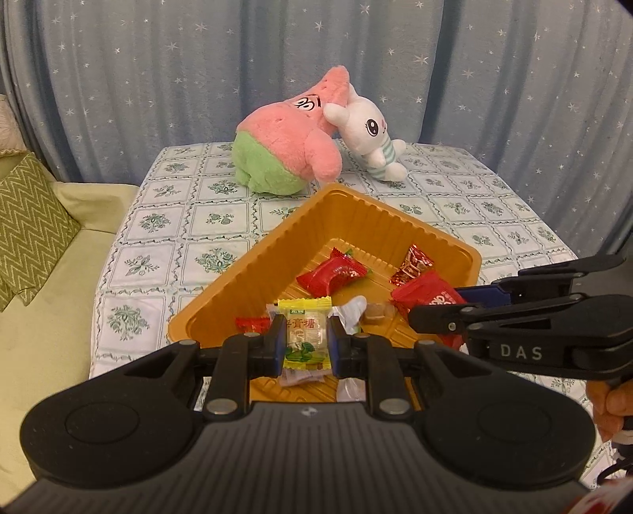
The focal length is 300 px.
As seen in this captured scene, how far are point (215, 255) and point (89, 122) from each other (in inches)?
35.10

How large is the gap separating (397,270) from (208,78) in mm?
685

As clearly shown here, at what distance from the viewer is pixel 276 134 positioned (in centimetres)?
39.5

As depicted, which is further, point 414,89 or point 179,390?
point 414,89

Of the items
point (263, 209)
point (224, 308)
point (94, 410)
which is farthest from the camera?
point (263, 209)

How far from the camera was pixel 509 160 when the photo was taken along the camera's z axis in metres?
0.768

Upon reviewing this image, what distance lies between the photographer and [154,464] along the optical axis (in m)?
0.038

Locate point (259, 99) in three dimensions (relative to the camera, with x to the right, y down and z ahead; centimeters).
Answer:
(-14.0, -42.6, 75.1)

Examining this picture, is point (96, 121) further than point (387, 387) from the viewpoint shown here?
Yes

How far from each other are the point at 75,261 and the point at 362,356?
1012mm

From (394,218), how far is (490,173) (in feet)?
1.533

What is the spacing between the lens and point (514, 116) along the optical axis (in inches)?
26.54

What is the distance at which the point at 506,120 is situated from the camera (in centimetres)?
69.9

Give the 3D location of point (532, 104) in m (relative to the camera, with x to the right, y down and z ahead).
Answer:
(0.677, -0.443, 0.617)

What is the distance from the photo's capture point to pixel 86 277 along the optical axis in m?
0.707

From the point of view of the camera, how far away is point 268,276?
0.987ft

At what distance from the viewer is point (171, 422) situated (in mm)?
50
